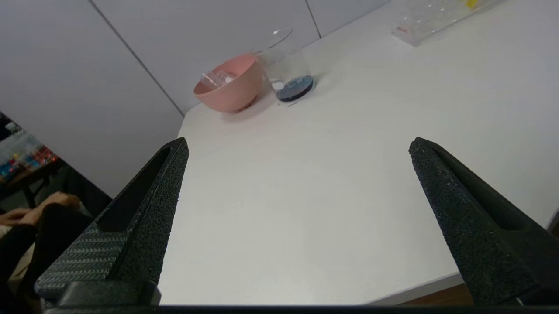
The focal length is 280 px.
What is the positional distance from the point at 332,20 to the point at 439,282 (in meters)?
0.604

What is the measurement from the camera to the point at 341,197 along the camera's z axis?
301 millimetres

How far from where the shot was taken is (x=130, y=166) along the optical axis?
86.7cm

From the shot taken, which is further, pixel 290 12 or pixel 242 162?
pixel 290 12

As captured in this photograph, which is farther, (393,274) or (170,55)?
(170,55)

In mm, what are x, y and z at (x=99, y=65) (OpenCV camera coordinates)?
(-417, -211, 658)

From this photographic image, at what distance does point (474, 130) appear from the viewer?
0.923ft

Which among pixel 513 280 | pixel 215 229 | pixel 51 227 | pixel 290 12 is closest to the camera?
pixel 513 280

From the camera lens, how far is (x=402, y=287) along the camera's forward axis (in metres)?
0.214

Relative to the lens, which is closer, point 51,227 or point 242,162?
point 242,162

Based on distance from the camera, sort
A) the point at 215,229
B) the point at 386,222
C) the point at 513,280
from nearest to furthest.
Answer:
the point at 513,280, the point at 386,222, the point at 215,229

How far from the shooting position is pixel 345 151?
1.140 feet

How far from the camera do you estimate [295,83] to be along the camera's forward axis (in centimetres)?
47.9

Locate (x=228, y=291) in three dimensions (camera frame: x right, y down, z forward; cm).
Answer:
(-4.9, 13.8, 28.4)

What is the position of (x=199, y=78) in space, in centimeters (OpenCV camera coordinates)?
(-19.3, -19.2, 70.4)

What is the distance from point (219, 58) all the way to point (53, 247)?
27.77 inches

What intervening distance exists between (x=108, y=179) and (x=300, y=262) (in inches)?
33.09

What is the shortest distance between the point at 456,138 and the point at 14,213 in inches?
54.49

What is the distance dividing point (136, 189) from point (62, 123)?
85.1 centimetres

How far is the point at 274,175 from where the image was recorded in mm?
378

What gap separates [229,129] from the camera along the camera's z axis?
0.537 meters

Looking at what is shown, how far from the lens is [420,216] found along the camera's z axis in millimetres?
245

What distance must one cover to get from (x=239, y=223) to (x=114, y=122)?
59.9 centimetres
